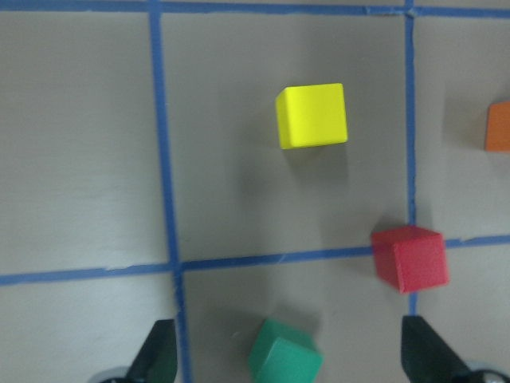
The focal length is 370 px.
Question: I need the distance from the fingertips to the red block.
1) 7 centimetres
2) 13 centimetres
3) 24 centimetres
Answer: 3)

